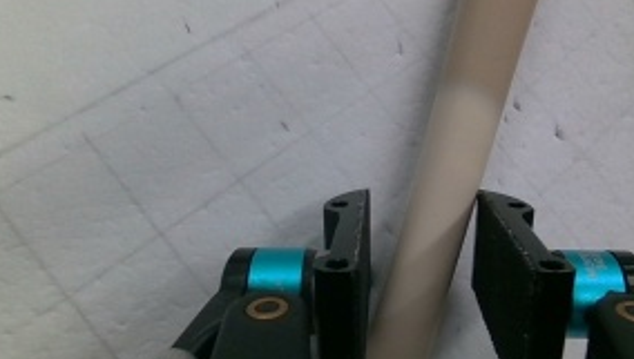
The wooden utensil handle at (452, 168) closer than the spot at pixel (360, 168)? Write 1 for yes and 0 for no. 1
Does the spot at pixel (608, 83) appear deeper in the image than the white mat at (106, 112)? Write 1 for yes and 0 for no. 1
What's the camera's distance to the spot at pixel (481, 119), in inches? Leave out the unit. 3.8
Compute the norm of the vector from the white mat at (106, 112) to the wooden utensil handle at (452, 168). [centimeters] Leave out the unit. 7.3
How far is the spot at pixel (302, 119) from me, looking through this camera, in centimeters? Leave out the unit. 11.6
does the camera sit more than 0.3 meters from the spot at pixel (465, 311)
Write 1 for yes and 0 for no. 0
